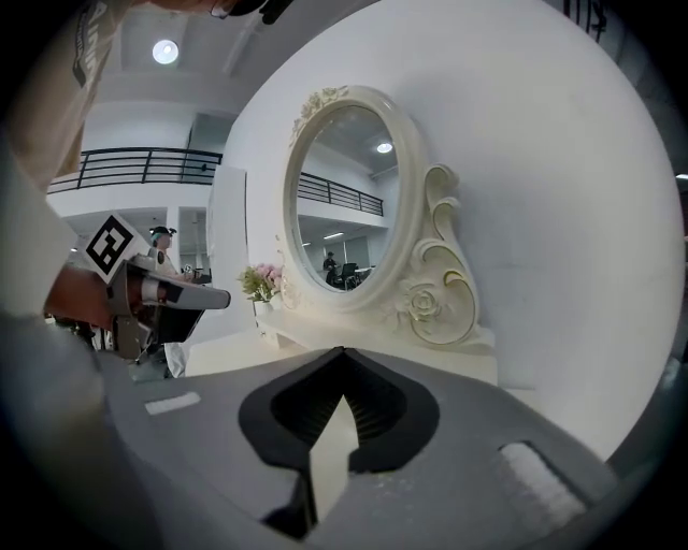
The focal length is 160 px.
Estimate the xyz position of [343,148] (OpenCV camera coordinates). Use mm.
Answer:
(-3, -342, 399)

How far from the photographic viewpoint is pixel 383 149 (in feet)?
1.021

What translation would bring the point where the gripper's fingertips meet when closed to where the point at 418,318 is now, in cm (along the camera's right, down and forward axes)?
(13.8, 3.3, 16.0)

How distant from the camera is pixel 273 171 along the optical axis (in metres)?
0.724

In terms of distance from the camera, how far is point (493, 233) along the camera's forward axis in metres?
0.211

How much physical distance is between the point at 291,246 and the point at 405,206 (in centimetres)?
44.5

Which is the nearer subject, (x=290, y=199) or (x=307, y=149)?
(x=307, y=149)

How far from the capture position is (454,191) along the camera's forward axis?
9.37 inches

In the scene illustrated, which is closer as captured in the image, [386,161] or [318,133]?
[386,161]

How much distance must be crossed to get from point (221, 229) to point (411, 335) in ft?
4.291

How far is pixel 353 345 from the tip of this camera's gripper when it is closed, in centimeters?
26.4

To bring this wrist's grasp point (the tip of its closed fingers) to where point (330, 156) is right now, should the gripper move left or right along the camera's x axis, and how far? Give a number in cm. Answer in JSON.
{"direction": "left", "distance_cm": 3.6}

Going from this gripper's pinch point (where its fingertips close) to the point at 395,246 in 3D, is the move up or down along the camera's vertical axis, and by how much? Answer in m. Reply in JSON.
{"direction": "up", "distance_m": 0.096}

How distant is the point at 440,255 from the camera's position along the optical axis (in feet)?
0.805

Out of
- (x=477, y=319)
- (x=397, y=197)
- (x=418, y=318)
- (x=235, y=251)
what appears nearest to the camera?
(x=477, y=319)

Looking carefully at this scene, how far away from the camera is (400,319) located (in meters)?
0.310

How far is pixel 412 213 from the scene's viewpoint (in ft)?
0.855

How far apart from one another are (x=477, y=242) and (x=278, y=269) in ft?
2.265

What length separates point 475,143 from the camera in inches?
7.73

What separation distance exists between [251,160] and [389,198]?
126.7cm

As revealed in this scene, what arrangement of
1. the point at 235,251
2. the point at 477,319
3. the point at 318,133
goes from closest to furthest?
the point at 477,319 → the point at 318,133 → the point at 235,251

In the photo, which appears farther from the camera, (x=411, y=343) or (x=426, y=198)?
(x=411, y=343)

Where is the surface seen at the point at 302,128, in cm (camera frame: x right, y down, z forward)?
(-14.5, -48.9, 45.0)

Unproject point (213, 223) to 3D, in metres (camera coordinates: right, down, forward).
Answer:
(-0.934, -0.326, 0.956)

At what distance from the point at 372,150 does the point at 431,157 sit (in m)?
0.148

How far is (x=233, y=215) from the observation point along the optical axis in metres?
1.060

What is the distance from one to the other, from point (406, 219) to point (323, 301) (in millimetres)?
322
